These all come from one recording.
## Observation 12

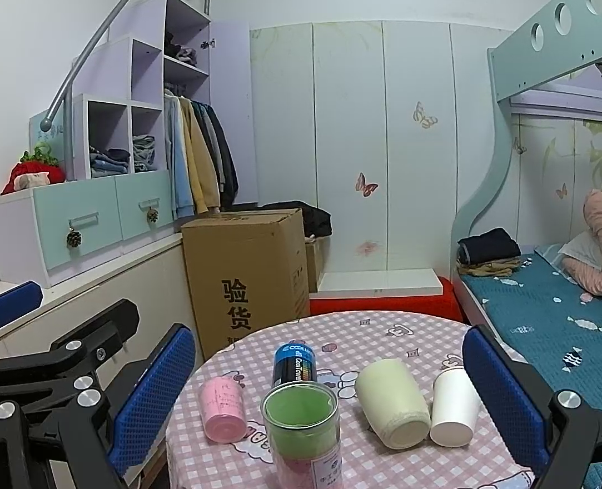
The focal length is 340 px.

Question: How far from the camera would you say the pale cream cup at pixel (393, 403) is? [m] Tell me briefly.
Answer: I'd say 0.352 metres.

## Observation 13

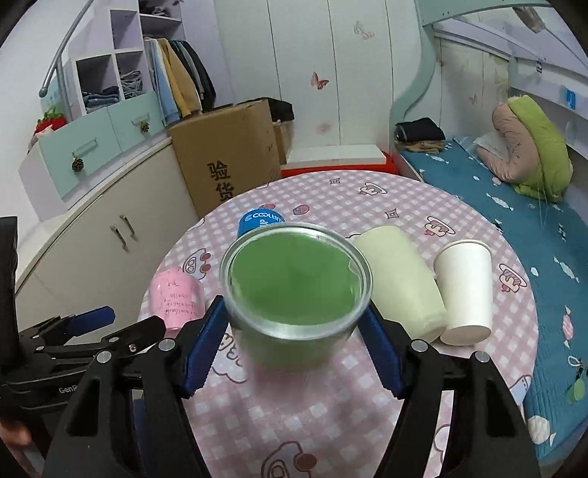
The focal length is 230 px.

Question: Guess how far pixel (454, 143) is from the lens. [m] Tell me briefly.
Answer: About 1.378 metres from the camera.

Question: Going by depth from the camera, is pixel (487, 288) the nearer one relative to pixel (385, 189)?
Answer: Yes.

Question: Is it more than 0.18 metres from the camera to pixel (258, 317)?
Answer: No.

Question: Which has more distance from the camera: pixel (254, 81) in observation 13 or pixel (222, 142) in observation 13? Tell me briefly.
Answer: Pixel (254, 81) in observation 13, it's more distant.

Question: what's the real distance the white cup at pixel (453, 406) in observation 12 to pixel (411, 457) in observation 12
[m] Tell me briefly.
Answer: Roughly 0.079 metres.

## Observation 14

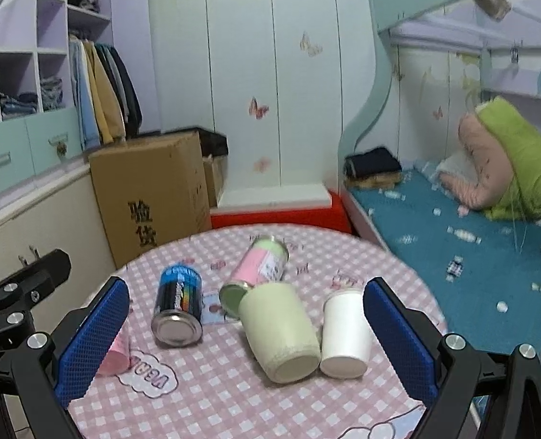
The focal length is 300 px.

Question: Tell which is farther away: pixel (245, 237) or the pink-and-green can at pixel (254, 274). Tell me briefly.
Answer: The more distant is pixel (245, 237).

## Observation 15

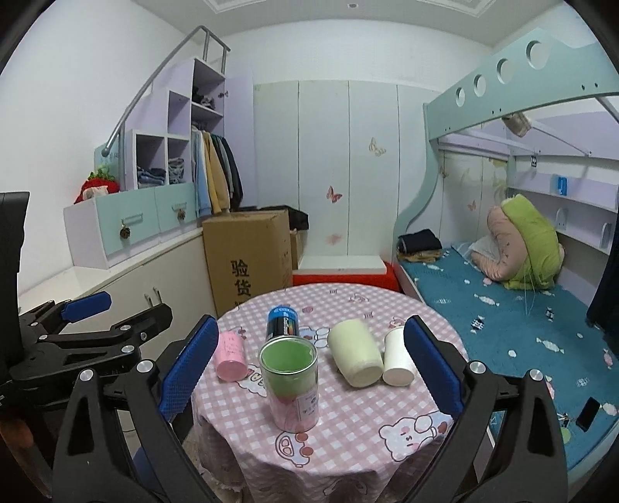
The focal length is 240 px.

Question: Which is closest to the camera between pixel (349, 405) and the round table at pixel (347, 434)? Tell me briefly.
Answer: That would be the round table at pixel (347, 434).

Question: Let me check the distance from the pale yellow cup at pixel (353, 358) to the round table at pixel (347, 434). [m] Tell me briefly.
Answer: Approximately 0.119 metres.

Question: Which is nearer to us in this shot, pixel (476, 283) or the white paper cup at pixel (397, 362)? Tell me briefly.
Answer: The white paper cup at pixel (397, 362) sits closer.

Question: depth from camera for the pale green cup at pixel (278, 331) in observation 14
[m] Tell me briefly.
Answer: 0.293 metres.

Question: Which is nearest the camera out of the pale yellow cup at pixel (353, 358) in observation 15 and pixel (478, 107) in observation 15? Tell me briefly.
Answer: The pale yellow cup at pixel (353, 358) in observation 15, I think.

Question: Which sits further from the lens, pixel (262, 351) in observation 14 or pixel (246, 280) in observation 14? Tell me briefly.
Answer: It would be pixel (246, 280) in observation 14.

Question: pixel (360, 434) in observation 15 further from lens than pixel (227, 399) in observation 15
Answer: No.

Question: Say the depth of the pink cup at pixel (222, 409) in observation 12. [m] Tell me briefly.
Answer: 0.378 metres or so.

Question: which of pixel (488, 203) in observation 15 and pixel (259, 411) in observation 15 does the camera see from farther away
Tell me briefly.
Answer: Pixel (488, 203) in observation 15.

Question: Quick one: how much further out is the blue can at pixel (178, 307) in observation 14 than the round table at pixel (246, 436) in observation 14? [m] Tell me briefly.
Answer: My estimate is 0.100 metres.

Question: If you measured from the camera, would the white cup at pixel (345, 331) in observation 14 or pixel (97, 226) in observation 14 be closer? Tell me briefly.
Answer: The white cup at pixel (345, 331) in observation 14, by the look of it.

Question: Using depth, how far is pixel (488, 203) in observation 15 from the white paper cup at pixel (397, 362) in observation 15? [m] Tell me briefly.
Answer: 2.043 metres or so.

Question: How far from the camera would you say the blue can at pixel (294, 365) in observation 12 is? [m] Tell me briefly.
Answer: 0.453 metres or so.

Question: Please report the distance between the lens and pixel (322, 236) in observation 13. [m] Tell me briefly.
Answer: Close to 0.123 metres.

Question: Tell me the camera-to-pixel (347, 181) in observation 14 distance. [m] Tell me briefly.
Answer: Approximately 1.664 metres.

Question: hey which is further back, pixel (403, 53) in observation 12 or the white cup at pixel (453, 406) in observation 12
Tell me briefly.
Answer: Farther: pixel (403, 53) in observation 12

